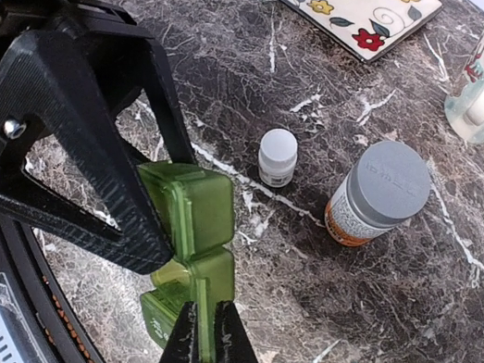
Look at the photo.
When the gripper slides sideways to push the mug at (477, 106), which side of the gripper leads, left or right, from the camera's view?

Right

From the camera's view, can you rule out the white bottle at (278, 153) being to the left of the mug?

No

